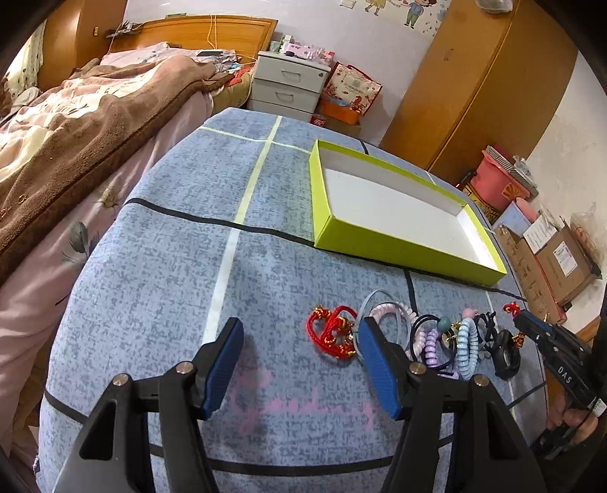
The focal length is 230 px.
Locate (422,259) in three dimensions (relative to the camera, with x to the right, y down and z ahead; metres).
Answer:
(0.114, -0.002, 0.196)

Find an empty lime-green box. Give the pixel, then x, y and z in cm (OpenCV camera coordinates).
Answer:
[401,242], at (8.3, -1.5, 17.8)

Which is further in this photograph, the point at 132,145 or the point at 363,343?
the point at 132,145

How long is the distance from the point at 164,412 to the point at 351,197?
0.25m

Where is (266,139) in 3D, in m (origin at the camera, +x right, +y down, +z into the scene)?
(-0.045, -0.165, 0.284)

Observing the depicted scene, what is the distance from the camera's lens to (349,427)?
110 millimetres

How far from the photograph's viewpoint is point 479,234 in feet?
0.94

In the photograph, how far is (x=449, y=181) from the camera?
1.00m

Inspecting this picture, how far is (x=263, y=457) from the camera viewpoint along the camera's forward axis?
8.8 centimetres

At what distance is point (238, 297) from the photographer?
14.1 centimetres

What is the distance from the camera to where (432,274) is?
21.5cm

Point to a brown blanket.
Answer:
[76,125]

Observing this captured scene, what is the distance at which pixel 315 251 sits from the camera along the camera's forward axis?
0.607ft

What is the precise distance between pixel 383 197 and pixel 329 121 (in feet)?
4.60

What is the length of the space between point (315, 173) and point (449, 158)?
108.5cm

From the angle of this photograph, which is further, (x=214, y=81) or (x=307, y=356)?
(x=214, y=81)

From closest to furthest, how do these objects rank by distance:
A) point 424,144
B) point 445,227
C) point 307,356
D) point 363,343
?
point 363,343, point 307,356, point 445,227, point 424,144

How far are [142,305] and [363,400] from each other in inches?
5.86

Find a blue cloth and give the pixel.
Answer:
(170, 265)

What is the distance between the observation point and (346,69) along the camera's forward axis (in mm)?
1123
